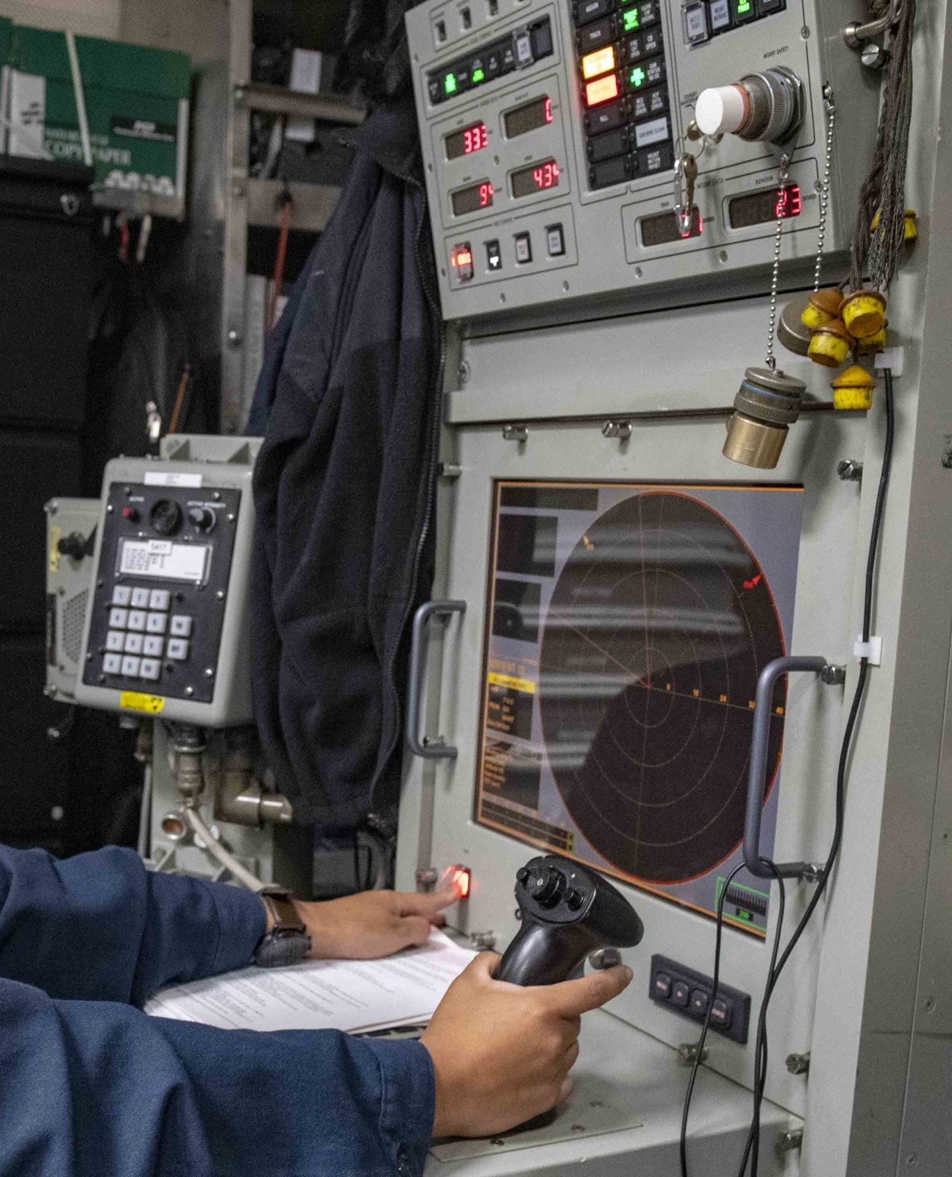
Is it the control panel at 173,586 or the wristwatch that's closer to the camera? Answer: The wristwatch.
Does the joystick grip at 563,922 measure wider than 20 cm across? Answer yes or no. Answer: No.
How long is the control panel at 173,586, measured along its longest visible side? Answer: 22 cm.
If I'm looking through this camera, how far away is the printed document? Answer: 127 cm.
